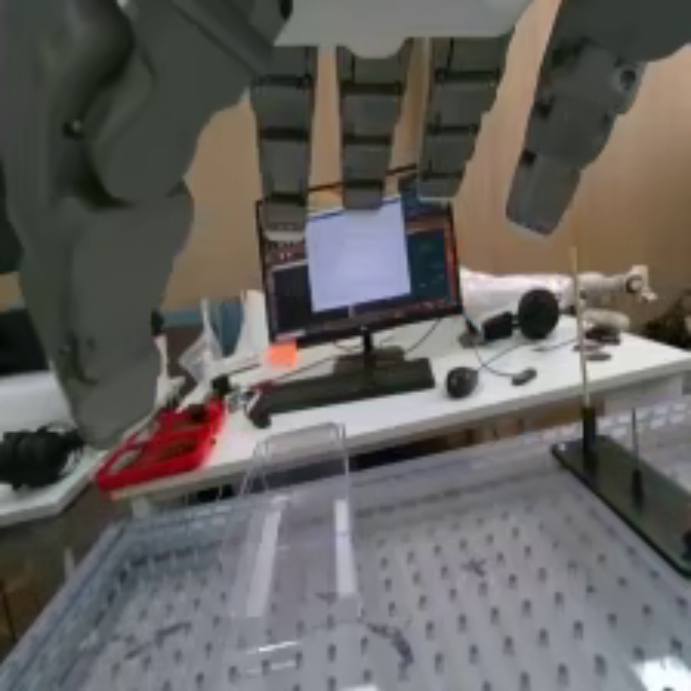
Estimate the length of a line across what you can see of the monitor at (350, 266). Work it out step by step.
True span ≈ 51.4 cm
Edge pixels: (268, 285), (454, 243)
Apparent span = √((454 − 268)² + (285 − 243)²) = 191 px
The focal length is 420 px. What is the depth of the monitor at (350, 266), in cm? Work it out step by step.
Distance from the camera = focal length × true span ÷ apparent span = 420 × 51.4 ÷ 191 = 113.0 cm
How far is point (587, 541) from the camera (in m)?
0.36
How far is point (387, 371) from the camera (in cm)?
105.8
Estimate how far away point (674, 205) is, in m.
2.78
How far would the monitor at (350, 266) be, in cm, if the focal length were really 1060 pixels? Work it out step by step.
Distance from the camera = focal length × true span ÷ apparent span = 1060 × 51.4 ÷ 191 = 285.3 cm
